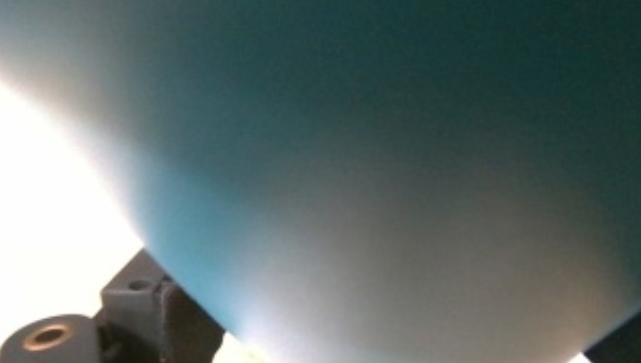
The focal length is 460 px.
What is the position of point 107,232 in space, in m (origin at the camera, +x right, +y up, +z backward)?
(-0.098, -0.024, -0.220)

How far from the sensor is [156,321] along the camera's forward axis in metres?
0.069

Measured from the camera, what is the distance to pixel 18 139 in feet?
0.873

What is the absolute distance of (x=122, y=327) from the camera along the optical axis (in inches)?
2.76

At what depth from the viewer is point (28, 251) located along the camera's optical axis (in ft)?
0.710

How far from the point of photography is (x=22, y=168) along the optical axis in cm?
25.0

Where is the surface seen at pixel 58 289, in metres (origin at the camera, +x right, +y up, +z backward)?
(-0.111, -0.046, -0.203)

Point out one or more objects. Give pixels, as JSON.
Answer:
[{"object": "teal cup", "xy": [410, 170]}]

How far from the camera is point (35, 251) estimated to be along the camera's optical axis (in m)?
0.216

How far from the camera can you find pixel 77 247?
21.6 centimetres

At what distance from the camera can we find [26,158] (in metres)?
0.255
